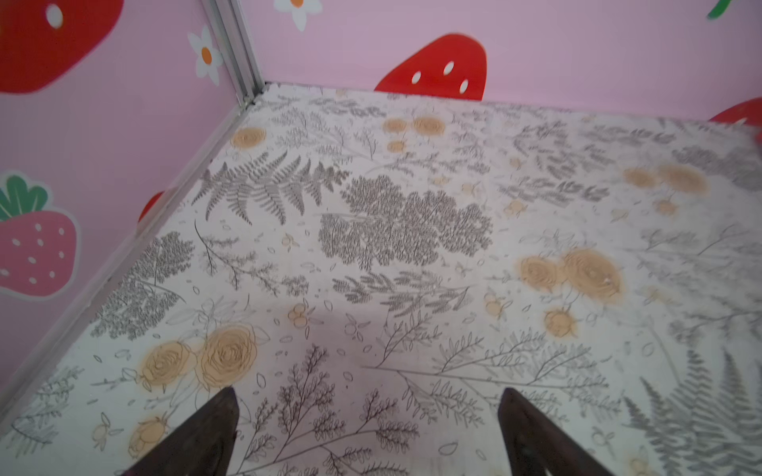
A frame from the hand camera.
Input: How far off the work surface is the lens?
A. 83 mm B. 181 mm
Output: B.
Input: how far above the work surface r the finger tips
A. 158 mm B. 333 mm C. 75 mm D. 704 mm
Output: C.
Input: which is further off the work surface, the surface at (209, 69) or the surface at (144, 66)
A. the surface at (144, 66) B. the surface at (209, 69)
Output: A.
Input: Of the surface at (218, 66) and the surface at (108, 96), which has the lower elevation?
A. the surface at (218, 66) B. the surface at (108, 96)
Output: A.
